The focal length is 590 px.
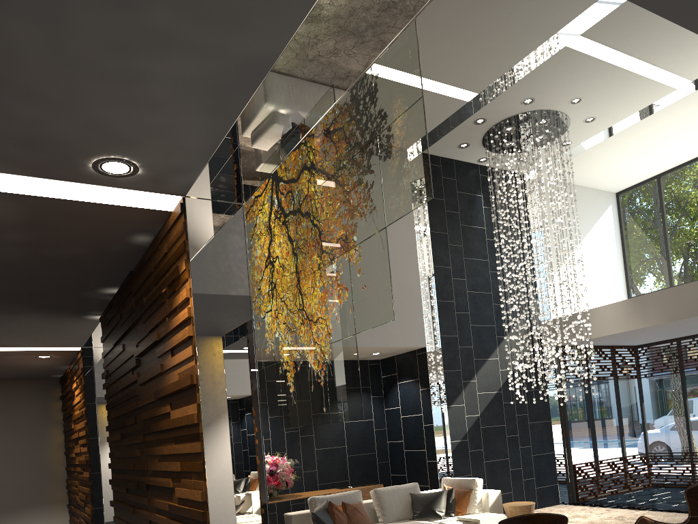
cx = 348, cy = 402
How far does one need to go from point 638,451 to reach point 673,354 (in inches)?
77.6

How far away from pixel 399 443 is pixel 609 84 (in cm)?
595

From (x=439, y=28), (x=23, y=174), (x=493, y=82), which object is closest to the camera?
(x=23, y=174)

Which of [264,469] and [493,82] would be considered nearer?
[264,469]

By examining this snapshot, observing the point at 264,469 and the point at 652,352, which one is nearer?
the point at 264,469

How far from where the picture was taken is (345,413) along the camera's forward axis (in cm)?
407

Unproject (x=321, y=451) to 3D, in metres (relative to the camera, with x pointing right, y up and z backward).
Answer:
(-0.44, -0.77, -9.47)

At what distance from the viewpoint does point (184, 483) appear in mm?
3088

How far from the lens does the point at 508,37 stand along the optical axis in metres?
6.75

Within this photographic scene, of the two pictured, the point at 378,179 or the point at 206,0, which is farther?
the point at 378,179

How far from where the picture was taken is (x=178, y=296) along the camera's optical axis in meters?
2.96

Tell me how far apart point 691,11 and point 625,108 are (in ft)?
26.2

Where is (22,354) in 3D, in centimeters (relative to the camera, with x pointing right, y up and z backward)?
(-373, 56, -671)

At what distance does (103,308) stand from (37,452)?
16.0ft

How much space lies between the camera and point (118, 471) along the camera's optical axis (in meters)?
4.87

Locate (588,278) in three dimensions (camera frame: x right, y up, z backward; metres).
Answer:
(4.58, 2.38, -11.24)

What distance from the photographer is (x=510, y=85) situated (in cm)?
774

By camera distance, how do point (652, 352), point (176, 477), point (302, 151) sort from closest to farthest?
1. point (176, 477)
2. point (302, 151)
3. point (652, 352)

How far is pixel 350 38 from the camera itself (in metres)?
1.84

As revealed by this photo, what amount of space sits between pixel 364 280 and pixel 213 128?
1642 mm

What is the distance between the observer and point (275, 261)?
4.95 metres

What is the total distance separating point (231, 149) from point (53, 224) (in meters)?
1.23

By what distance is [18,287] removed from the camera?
13.6 ft
